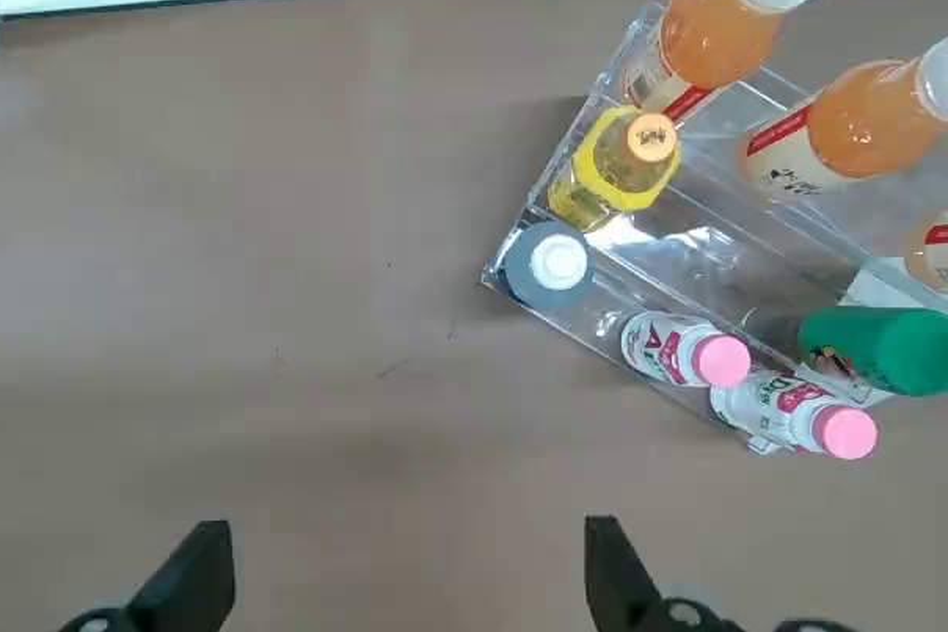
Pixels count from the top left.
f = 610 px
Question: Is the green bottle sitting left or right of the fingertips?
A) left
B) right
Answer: B) right

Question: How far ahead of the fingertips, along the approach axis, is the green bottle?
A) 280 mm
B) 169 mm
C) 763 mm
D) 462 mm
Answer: A) 280 mm

